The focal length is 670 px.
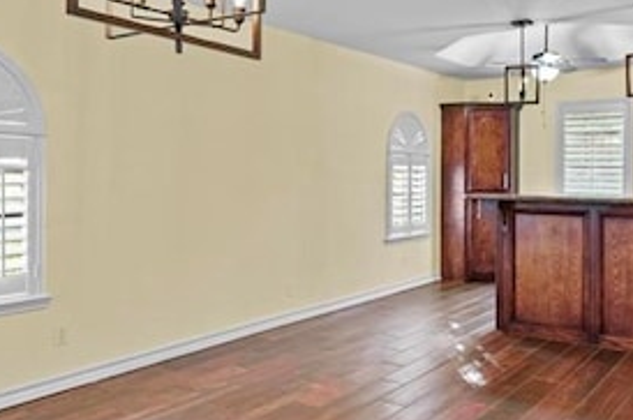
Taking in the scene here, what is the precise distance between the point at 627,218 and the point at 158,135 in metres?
3.59

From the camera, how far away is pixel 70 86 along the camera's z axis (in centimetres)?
428

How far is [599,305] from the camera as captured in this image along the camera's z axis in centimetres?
528

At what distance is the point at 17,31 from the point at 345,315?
390 centimetres

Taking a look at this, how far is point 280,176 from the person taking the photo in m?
6.04

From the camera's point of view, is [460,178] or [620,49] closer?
[620,49]

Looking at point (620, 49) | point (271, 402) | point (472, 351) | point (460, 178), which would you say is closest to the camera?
point (271, 402)

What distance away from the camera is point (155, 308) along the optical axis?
196 inches

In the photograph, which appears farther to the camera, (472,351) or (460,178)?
(460,178)

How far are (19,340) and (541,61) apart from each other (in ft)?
14.5

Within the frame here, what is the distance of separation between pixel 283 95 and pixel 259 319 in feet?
6.42

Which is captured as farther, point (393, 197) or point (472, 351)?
point (393, 197)

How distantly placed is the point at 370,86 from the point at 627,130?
9.82ft

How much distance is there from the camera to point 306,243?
6.40 metres

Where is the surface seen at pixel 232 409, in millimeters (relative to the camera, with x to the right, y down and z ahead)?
(-473, 1113, 4048)

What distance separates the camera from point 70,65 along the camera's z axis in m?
4.27

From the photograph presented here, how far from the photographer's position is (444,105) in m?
8.34

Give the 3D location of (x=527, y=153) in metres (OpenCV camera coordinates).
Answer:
(2.62, -0.73, 8.18)

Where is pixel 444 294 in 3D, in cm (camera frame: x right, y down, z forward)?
(143, 88, 754)

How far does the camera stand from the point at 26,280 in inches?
165

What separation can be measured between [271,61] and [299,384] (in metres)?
2.75

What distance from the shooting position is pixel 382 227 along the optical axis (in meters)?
7.41

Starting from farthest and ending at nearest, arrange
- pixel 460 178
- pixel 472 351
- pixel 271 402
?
pixel 460 178 > pixel 472 351 > pixel 271 402
